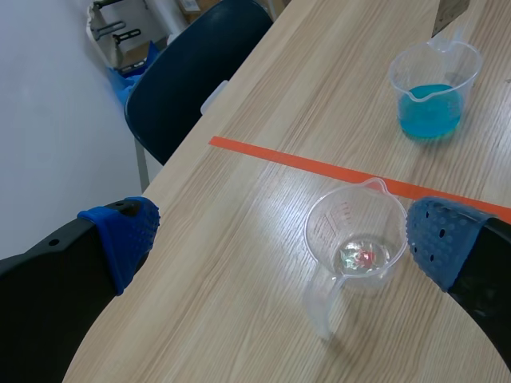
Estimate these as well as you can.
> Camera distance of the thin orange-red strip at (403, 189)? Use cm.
around 38 cm
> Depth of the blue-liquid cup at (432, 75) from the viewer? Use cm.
around 41 cm
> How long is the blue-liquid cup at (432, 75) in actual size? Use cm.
around 11 cm
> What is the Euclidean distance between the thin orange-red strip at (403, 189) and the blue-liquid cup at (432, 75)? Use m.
around 0.16 m
